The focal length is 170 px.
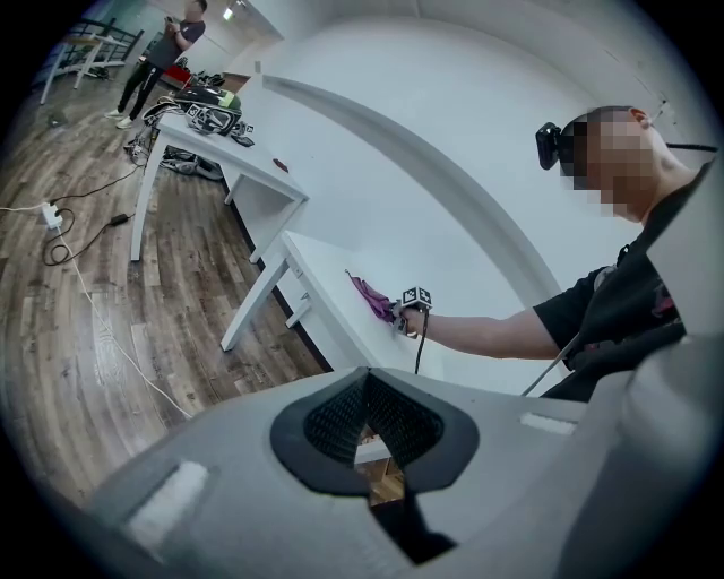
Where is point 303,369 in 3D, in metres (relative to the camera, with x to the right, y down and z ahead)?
(-0.392, 0.558, 1.016)

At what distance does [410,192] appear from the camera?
2.946ft

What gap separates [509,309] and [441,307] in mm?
374

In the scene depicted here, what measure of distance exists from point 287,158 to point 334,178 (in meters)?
0.572

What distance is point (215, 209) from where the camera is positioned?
1260 mm

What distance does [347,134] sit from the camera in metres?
1.009

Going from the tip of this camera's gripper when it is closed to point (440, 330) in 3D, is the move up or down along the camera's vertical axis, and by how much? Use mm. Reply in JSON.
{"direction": "down", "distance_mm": 77}

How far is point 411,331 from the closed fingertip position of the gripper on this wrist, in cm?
45.1

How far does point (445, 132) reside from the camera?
0.670m

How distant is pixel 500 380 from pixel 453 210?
100.3 cm

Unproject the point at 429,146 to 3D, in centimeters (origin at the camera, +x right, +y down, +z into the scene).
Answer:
(34.2, -72.0, 72.0)

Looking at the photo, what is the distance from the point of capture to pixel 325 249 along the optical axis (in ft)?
2.077

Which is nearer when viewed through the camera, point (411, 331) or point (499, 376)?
point (411, 331)

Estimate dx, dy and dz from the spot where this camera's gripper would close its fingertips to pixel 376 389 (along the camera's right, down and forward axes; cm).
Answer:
(0.0, 1.2, -1.5)

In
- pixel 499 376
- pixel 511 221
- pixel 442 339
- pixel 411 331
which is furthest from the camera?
pixel 499 376

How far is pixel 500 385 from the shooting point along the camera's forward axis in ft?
2.457

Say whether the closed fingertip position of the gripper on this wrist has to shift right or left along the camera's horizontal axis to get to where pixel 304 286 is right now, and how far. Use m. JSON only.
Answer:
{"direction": "left", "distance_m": 0.182}

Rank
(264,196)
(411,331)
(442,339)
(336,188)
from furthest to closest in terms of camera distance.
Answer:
(264,196) → (336,188) → (411,331) → (442,339)

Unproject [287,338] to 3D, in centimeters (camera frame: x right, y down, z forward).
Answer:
(-52.1, 37.7, 108.9)

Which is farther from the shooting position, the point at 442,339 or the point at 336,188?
the point at 336,188

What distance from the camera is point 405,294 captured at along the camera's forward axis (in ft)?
1.816

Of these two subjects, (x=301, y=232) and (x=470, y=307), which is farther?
(x=301, y=232)

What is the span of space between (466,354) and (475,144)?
3.665 feet

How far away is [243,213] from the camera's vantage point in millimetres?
1376

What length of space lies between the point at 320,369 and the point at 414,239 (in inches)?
41.37

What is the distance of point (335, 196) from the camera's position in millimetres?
1052

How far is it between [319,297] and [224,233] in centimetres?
139.7
